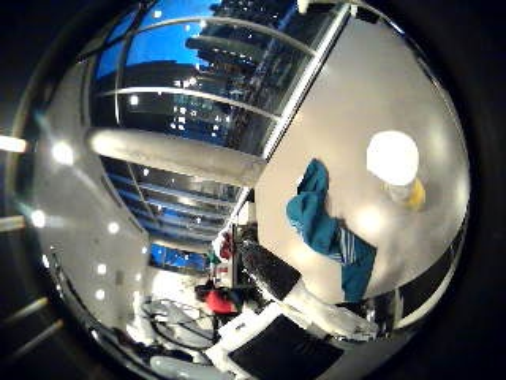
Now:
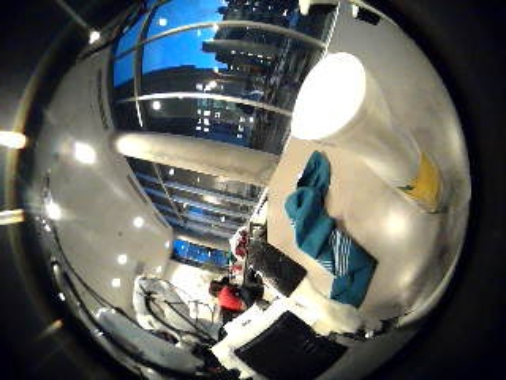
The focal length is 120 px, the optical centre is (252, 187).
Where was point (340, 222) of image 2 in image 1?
[342, 221]
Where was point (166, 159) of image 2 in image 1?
[144, 158]
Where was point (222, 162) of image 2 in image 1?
[203, 162]
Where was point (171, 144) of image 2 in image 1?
[149, 143]
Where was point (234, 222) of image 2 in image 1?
[210, 223]
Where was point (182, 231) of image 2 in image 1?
[158, 236]
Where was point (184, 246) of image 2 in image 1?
[161, 251]
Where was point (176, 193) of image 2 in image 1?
[150, 195]
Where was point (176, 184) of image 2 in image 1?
[150, 185]
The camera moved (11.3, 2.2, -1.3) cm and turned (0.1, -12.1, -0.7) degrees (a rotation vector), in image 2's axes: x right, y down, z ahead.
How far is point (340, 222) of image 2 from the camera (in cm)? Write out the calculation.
Same point in image 1: (342, 221)
Lens distortion: too large to triangulate
Depth by eye ≈ 27.2 cm
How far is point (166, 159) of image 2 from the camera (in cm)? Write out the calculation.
Same point in image 1: (144, 158)
Lens distortion: too large to triangulate
Depth by eye ≈ 181.8 cm
